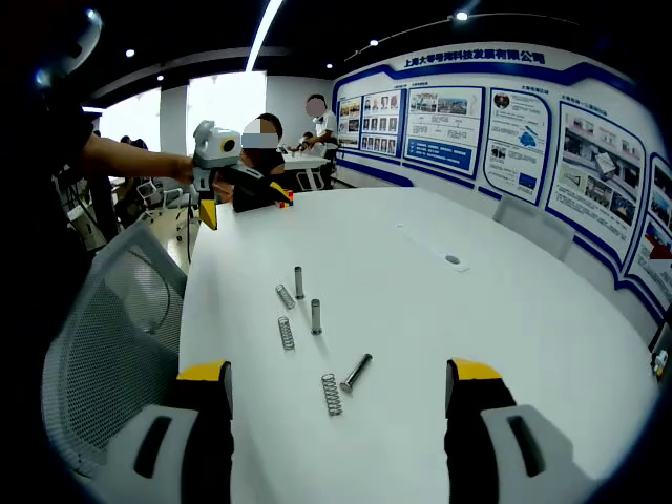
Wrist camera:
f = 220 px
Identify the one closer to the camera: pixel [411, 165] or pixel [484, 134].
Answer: Pixel [484, 134].
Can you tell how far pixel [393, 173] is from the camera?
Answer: Approx. 3.06 metres.
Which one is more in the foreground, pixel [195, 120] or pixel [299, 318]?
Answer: Pixel [299, 318].
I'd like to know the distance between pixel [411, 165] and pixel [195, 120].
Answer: Approx. 4.17 metres.
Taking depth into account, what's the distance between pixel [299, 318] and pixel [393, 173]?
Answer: Approx. 3.18 metres.
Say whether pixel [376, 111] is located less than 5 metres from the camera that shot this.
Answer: Yes.
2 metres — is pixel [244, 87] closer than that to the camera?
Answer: No.
